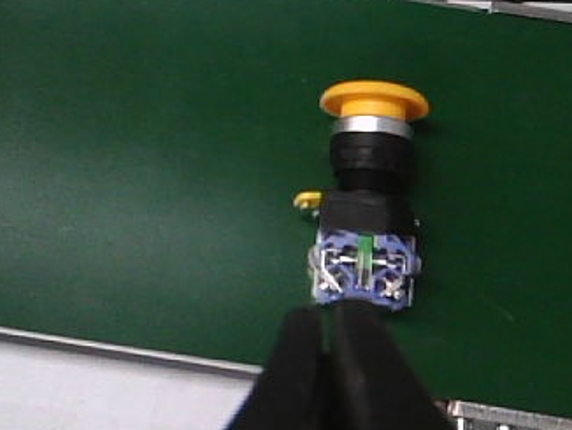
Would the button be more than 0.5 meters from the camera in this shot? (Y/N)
N.
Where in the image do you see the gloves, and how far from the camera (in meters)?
No gloves in view, so I can't say.
